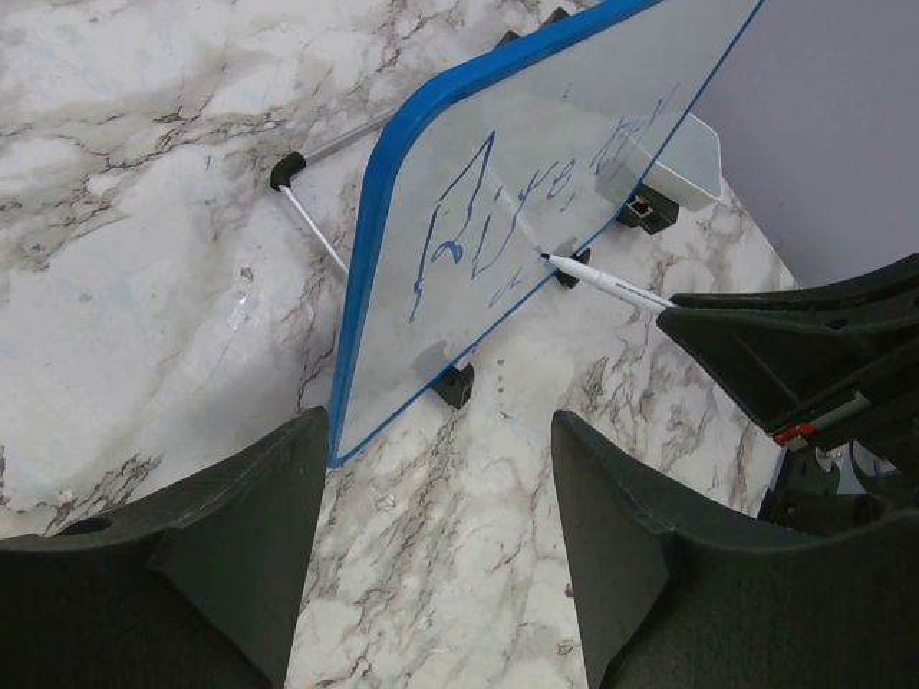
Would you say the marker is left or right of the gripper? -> Right.
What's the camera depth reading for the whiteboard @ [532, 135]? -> 172 mm.
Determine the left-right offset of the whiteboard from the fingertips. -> Right by 28 mm.
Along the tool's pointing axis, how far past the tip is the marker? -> 143 mm.
